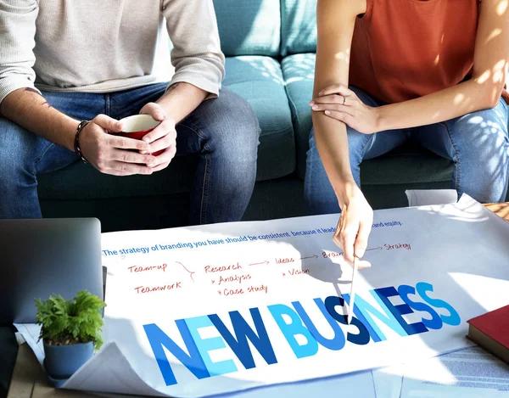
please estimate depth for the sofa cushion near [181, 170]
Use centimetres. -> From the viewpoint of this photo, the sofa cushion near [181, 170] is 186.0 cm away.
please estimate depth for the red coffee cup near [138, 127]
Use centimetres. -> From the viewpoint of this photo, the red coffee cup near [138, 127] is 143.3 cm away.
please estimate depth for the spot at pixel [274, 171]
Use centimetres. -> From the viewpoint of this photo, the spot at pixel [274, 171] is 193.4 cm away.
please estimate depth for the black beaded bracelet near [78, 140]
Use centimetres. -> From the viewpoint of this photo, the black beaded bracelet near [78, 140] is 160.9 cm away.
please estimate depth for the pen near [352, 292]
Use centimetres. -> From the viewpoint of this photo, the pen near [352, 292] is 123.4 cm away.
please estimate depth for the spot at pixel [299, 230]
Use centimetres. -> From the viewpoint of this photo, the spot at pixel [299, 230] is 136.0 cm away.
